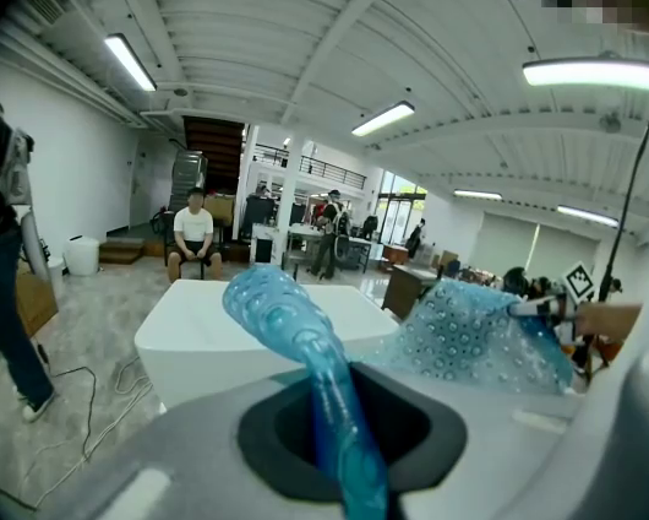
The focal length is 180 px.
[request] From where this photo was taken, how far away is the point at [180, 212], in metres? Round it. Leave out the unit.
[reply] 2.01
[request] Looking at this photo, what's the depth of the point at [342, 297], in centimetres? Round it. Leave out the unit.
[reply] 146
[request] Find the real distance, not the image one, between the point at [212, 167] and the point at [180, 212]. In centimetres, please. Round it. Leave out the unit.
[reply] 262
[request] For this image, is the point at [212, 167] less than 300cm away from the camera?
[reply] Nope
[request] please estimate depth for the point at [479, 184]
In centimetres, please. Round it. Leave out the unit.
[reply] 322
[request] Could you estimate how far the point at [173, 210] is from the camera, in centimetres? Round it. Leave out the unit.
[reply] 288
